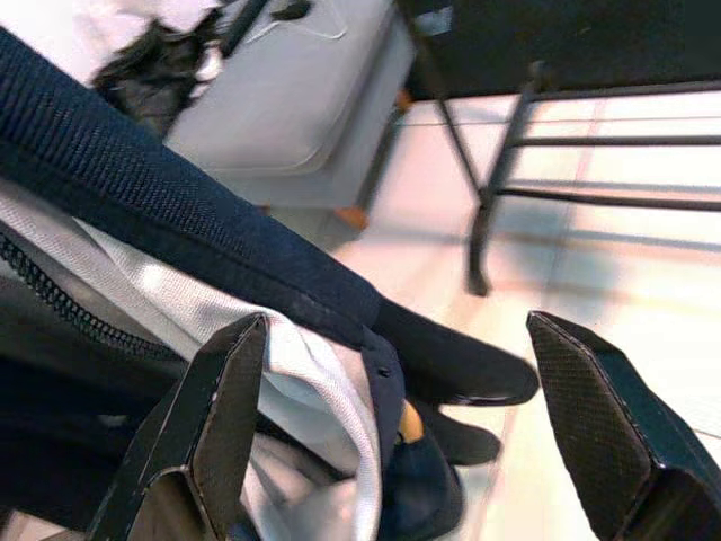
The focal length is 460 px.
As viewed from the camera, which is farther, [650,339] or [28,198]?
[650,339]

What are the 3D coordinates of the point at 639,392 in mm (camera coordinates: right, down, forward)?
(48, 22, 77)

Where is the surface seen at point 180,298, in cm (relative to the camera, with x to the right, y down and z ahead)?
(-4.4, 0.9, 10.9)

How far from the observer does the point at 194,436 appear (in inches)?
2.78

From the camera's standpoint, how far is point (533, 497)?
2.102ft

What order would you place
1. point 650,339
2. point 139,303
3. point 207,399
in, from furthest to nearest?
1. point 650,339
2. point 139,303
3. point 207,399

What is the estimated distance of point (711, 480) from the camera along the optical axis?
2.49 inches

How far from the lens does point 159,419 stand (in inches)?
2.94

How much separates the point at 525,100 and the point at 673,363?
1.648 ft

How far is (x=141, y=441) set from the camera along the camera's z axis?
72 millimetres

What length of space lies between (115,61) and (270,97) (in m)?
0.345

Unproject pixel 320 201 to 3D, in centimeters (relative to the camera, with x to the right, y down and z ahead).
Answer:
(-7.8, -11.9, 86.9)

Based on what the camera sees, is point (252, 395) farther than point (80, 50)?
No

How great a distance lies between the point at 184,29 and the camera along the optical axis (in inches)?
40.28

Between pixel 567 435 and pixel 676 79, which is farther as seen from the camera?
pixel 676 79

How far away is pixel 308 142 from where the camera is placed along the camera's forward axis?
2.532 ft

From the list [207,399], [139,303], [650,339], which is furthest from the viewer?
[650,339]

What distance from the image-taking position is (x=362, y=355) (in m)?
0.147

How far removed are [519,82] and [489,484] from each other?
0.797 metres

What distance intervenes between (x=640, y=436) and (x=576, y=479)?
0.085 feet

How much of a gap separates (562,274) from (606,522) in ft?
2.519

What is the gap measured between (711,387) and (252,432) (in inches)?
28.43

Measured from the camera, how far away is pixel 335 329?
141 mm
